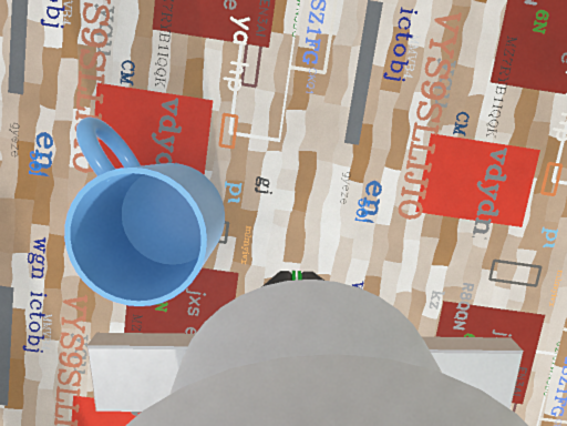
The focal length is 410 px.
[request] Give me the range from the camera to the mug at (x=140, y=223). Measure in cm. Digits only.
[reply] 28.8
[request] What's the length of the vector from the surface at (x=422, y=220) to the mug at (x=140, y=223) (cm)? Digits only.
[reply] 20.2
[request] If I'm looking through this camera, how far away is the surface at (x=550, y=237) (cm)? Digits only.
[reply] 29.8
[request] How far does the camera sit from the surface at (x=415, y=139) (cm)? Digits only.
[reply] 28.6
[request] How far is the surface at (x=478, y=179) from where the picture was taken (cm)? Digits only.
[reply] 29.1
